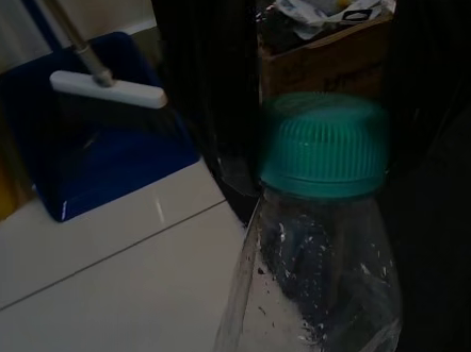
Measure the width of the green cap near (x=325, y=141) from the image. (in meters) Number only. 0.025
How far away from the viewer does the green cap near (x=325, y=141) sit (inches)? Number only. 3.0
